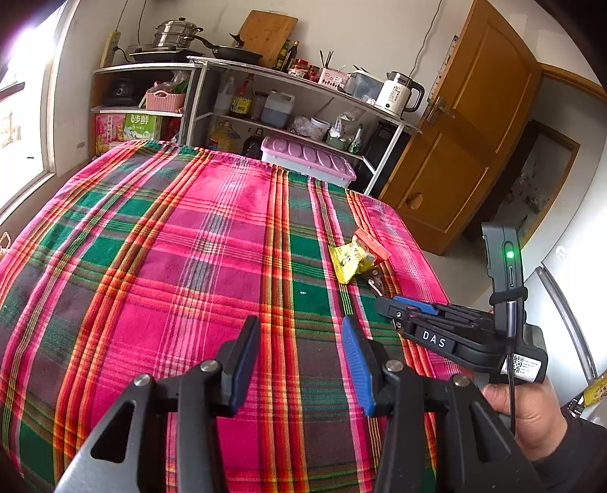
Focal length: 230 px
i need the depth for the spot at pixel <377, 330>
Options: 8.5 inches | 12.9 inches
8.5 inches
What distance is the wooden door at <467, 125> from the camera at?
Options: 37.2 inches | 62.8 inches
37.2 inches
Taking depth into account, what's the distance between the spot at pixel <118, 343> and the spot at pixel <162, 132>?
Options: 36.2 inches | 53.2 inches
53.2 inches
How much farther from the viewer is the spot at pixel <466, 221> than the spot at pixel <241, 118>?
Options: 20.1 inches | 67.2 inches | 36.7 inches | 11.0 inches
11.0 inches
